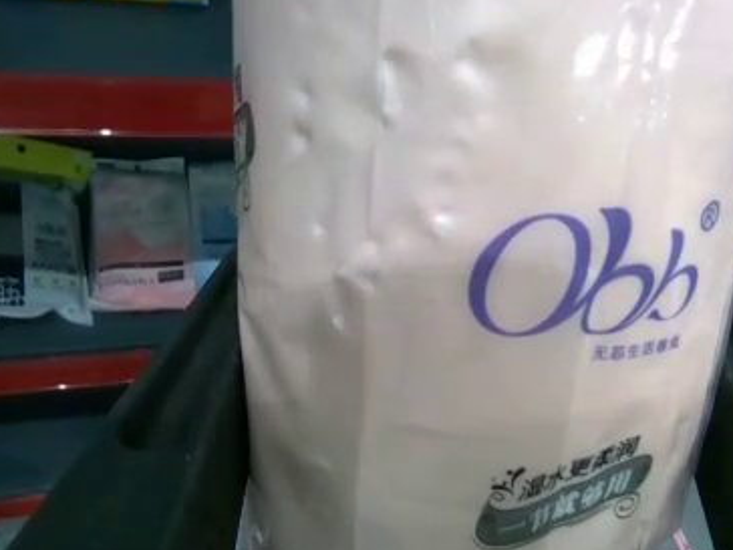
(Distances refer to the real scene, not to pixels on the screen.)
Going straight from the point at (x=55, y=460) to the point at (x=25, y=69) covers 796 mm.
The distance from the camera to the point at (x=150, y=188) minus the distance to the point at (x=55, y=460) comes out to -199 mm.
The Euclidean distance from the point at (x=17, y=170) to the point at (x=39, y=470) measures 504 mm.
